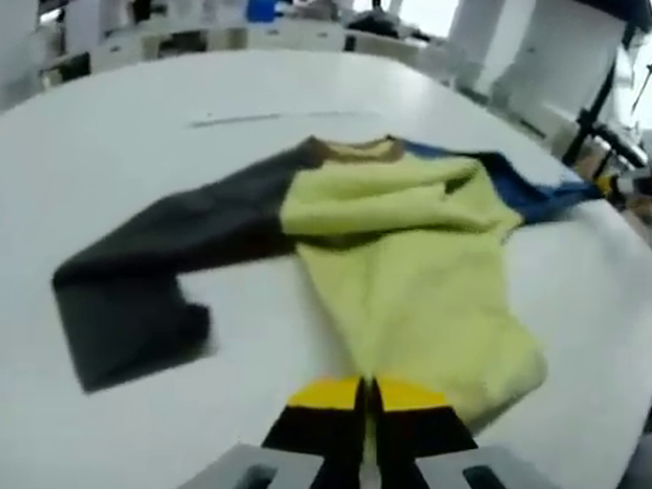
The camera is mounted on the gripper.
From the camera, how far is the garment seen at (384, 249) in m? 0.195
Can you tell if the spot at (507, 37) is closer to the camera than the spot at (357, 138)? Nope
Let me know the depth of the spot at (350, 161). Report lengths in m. 0.322
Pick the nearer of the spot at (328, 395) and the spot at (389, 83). spot at (328, 395)
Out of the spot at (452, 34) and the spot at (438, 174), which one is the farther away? spot at (452, 34)
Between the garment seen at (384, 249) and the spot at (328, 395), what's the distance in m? 0.118
